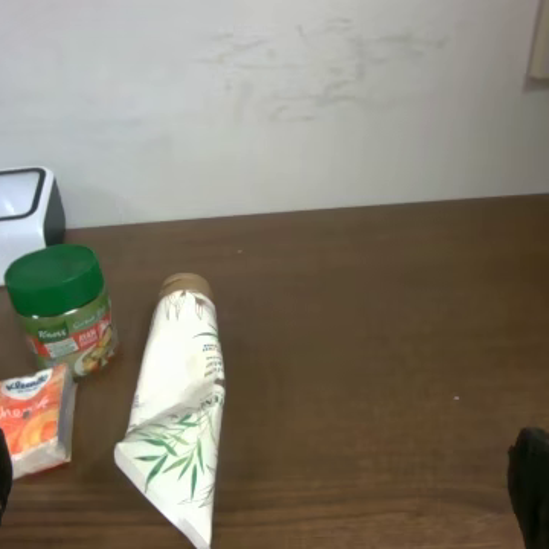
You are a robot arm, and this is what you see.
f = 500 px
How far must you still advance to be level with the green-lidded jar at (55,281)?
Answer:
Looks like 9.2 inches.
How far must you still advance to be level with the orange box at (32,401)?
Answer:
Looks like 7.3 inches.
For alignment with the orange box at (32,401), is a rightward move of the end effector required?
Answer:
no
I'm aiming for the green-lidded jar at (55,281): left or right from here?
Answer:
Confirmed: left.
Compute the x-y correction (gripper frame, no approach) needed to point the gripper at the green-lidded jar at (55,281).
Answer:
Move the gripper 5.4 inches left and 3.0 inches down.
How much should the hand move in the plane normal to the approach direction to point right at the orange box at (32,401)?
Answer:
The in-plane displacement from the gripper axis to the orange box at (32,401) amounts to 5.7 inches left and 5.5 inches down.
